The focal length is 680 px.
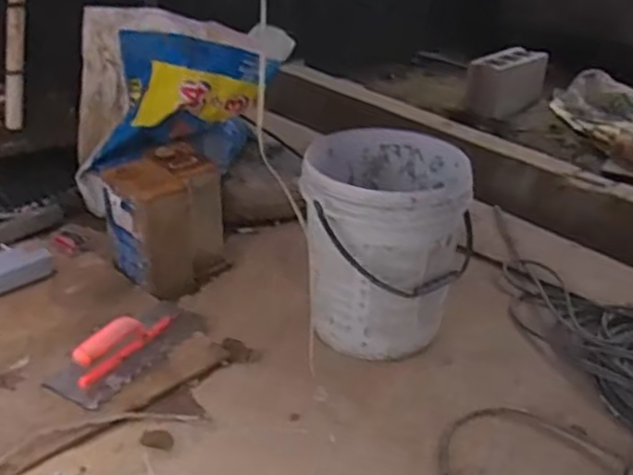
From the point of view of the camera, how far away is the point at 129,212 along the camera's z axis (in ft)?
4.327

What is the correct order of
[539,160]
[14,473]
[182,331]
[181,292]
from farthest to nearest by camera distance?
1. [539,160]
2. [181,292]
3. [182,331]
4. [14,473]

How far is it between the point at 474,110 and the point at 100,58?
128.0cm

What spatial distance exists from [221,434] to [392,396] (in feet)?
0.930

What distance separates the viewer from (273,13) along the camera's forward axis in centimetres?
270.3

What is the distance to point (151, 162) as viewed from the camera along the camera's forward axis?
4.437 feet

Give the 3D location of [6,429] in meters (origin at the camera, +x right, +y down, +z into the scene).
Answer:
(-0.458, 0.285, 1.064)

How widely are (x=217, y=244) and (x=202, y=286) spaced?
0.097 meters

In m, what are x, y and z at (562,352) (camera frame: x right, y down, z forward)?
(0.459, 0.215, 1.231)

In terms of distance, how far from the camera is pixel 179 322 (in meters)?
1.278

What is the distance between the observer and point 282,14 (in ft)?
8.873

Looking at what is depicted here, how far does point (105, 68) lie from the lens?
1529 millimetres

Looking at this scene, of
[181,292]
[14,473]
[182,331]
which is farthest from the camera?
[181,292]

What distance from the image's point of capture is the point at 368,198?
3.512ft

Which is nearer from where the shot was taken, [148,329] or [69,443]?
[69,443]

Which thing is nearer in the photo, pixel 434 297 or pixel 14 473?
pixel 14 473

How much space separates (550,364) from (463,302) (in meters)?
0.211

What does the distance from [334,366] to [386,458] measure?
0.704ft

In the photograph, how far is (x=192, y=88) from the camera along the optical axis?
1.489 m

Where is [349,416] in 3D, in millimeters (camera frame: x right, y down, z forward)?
(53, 287, 1092)

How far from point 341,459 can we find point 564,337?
525 millimetres

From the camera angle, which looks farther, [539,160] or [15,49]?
[539,160]

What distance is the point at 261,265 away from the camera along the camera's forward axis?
1.495 meters
